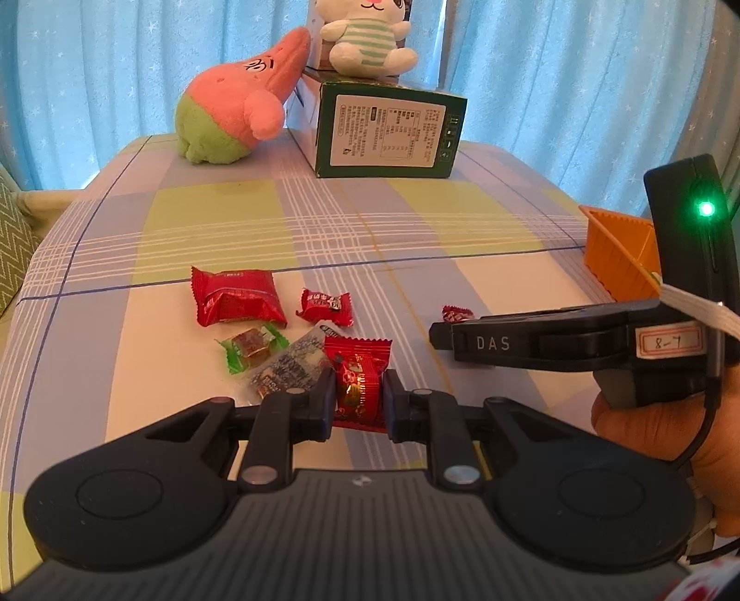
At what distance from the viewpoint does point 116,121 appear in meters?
0.66

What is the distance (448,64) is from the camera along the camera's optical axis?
59.0 centimetres

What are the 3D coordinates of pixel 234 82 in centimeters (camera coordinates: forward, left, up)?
(37.5, 16.7, 27.9)

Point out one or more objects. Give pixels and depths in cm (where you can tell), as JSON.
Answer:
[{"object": "green-ended candy", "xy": [249, 347], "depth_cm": 20.5}, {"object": "clear silver packet", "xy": [289, 363]}, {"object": "green box", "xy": [388, 131], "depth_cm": 41.0}, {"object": "white striped plush", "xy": [365, 36], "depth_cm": 33.9}, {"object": "orange basket", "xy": [620, 257], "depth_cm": 29.9}, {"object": "small red candy", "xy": [324, 307], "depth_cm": 23.7}]

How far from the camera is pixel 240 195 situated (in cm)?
36.6

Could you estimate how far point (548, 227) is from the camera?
1.400 ft

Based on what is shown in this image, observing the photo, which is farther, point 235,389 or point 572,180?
point 572,180

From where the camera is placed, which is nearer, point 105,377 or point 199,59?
point 105,377

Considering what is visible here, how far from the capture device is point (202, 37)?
21.08 inches

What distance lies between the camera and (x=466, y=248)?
1.153 feet

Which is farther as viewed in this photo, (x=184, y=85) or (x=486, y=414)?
(x=184, y=85)

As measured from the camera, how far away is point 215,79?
14.51 inches

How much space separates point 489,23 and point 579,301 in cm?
68.8

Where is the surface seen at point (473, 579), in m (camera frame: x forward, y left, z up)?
(0.035, -0.016, -0.041)

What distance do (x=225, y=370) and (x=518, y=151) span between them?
862 mm

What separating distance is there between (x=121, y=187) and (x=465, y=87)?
744mm

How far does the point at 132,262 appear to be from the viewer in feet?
0.85

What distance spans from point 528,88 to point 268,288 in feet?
2.57
